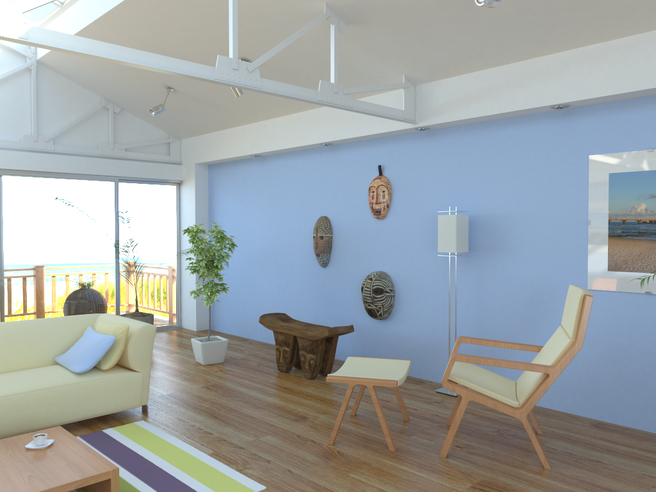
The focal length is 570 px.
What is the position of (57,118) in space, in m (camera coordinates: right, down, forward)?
(-3.15, -1.49, 6.62)

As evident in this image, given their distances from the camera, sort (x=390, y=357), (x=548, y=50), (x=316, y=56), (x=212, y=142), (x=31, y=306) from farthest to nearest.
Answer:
(x=212, y=142) → (x=31, y=306) → (x=390, y=357) → (x=316, y=56) → (x=548, y=50)

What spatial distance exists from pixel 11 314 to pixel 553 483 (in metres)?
5.77

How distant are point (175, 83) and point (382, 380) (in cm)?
411

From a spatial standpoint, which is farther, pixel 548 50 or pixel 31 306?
pixel 31 306

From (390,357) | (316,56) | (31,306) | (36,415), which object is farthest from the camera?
(31,306)

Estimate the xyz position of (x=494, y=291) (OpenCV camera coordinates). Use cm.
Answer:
(133, 36, 453)

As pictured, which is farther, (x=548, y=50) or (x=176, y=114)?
(x=176, y=114)

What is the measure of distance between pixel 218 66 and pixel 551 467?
3033 millimetres

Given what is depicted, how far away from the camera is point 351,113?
211 inches

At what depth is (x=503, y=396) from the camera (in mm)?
3285

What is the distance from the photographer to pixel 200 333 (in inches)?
288

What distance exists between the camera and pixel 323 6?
411 centimetres

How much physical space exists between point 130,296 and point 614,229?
5.70m

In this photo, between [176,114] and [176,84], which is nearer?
[176,84]

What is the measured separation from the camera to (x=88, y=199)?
6850 mm

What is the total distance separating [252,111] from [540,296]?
11.8ft

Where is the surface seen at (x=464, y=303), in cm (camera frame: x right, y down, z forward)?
(114, 48, 474)

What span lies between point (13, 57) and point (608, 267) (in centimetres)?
632

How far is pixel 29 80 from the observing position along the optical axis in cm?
640

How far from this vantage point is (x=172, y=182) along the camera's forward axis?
758 centimetres

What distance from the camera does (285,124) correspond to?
19.9 feet

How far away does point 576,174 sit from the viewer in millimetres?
4043
